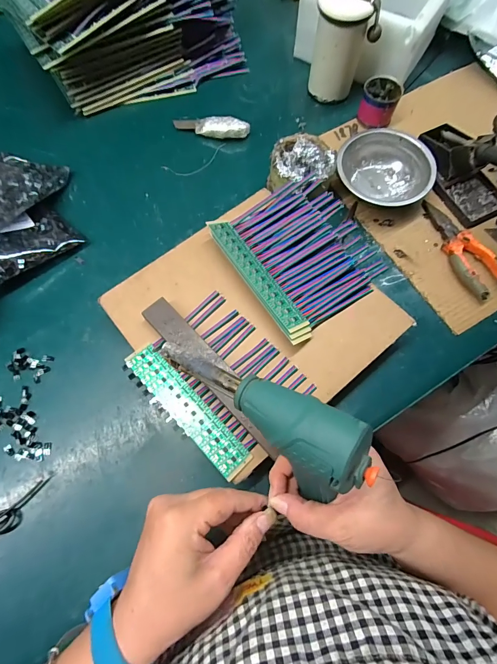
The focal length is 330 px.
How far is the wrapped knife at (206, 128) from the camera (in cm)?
51.5
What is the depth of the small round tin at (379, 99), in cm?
50.9
